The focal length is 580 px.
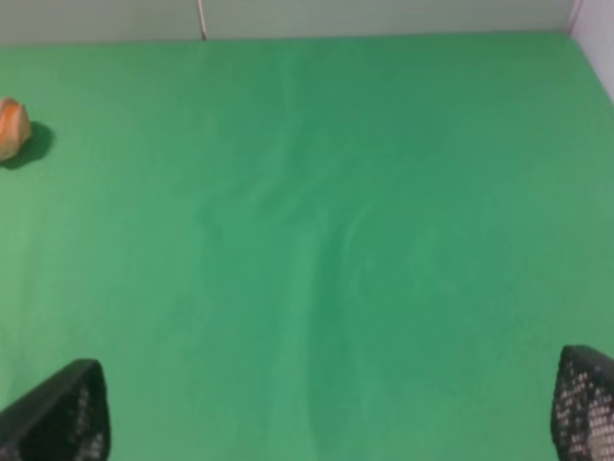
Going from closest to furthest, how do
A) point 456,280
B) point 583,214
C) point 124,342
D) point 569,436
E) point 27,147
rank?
1. point 569,436
2. point 124,342
3. point 456,280
4. point 583,214
5. point 27,147

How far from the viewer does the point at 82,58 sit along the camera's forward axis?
2.017ft

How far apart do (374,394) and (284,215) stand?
0.548ft

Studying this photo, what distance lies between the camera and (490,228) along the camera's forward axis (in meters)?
0.472

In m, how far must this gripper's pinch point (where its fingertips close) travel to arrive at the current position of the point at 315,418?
0.262

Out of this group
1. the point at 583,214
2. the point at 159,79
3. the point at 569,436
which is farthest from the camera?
the point at 159,79

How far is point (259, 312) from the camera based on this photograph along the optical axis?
0.417 metres

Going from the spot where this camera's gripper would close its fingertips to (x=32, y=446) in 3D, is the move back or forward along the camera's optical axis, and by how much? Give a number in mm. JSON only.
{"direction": "back", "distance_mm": 22}

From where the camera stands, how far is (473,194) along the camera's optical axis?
0.497 meters

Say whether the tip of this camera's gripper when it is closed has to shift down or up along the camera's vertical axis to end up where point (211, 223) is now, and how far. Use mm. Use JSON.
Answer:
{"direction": "up", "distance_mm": 37}

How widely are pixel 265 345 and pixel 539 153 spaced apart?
1.018 ft

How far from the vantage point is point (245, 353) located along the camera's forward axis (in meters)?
0.396

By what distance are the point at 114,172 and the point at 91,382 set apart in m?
0.415

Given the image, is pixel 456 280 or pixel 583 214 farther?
pixel 583 214

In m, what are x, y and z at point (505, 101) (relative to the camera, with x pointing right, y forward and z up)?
(0.195, 0.583, 0.129)

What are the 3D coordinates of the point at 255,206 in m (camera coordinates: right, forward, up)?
(-0.044, 0.484, 0.021)

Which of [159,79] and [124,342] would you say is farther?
[159,79]

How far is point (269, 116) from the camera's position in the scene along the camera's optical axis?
1.842ft

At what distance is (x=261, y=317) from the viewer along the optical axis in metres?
0.414

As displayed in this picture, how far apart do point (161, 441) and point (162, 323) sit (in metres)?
0.083

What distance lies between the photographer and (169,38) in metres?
0.638

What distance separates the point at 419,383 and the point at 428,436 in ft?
0.113

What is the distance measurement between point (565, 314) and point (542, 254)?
0.055 meters

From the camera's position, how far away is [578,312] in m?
0.419

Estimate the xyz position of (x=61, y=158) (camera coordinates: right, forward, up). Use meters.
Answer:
(-0.216, 0.516, 0.064)

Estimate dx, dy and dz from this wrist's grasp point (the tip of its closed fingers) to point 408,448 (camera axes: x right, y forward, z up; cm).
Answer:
(5.8, 23.6, -10.1)

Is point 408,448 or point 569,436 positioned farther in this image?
point 408,448
